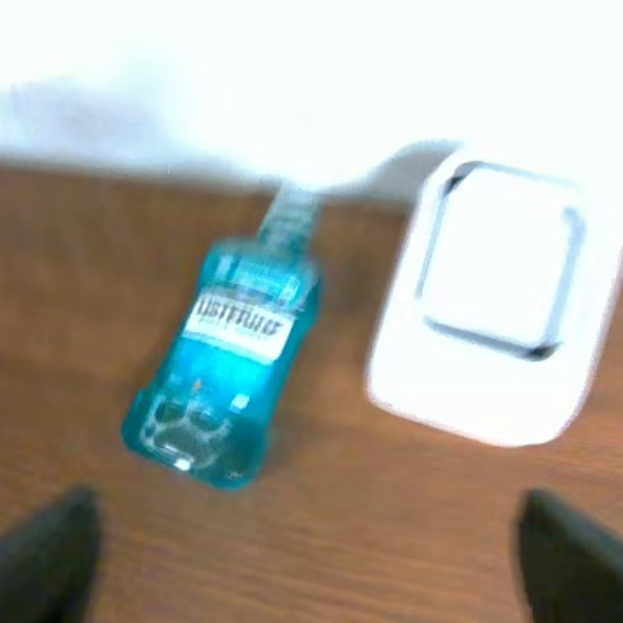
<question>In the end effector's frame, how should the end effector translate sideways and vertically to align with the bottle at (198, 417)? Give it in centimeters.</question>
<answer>You'd move 5.8 centimetres to the left and 10.4 centimetres down.</answer>
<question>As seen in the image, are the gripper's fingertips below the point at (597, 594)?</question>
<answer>No.</answer>
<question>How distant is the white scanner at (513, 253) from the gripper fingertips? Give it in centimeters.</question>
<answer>20.9 centimetres, roughly.</answer>
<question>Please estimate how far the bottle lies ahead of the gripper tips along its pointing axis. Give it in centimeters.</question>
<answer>Around 17.3 centimetres forward.</answer>
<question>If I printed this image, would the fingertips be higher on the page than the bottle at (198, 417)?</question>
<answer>No.</answer>
